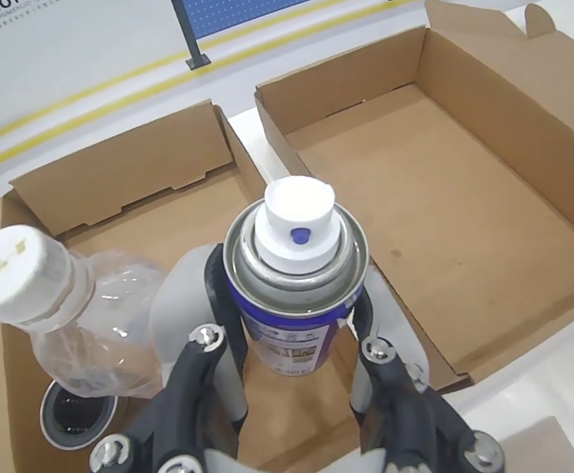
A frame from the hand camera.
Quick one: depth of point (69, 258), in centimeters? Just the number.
10.4
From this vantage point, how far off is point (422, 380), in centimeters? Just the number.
8.2
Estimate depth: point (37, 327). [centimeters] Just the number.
9.7
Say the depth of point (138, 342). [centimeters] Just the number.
12.3
